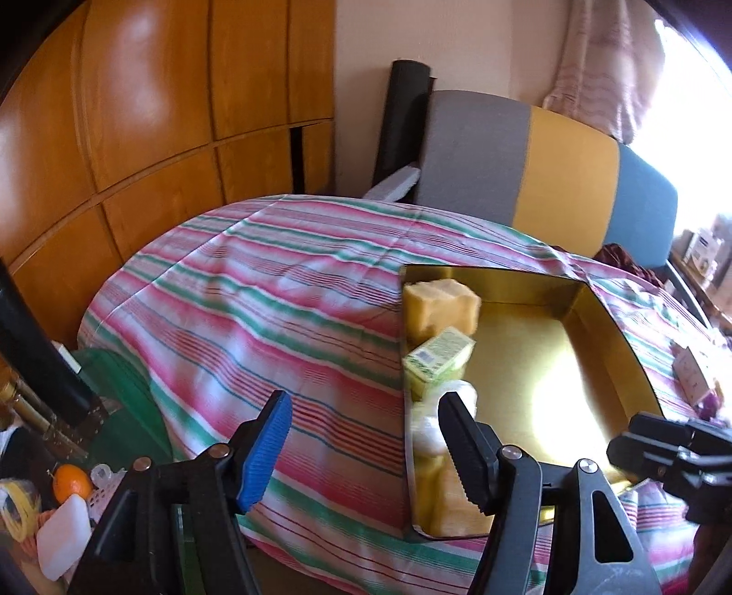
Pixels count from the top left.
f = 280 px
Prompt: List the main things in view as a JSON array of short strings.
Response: ["table", "striped tablecloth", "gold tray", "sponge-like blocks", "small green and white box", "chair", "curtain", "wooden wall panels", "robot grippers", "orange ball-shaped object"]

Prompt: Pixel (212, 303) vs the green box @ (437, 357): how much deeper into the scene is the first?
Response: 0.09 m

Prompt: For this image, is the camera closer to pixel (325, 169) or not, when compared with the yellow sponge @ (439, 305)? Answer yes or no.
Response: No

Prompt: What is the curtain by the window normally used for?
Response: Blocking light and giving privacy

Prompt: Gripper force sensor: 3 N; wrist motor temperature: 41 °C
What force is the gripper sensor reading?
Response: 3 N

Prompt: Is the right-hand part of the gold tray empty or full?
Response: Empty

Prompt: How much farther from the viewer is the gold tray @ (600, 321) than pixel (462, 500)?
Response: 0.14 m

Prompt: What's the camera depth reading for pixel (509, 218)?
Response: 0.87 m

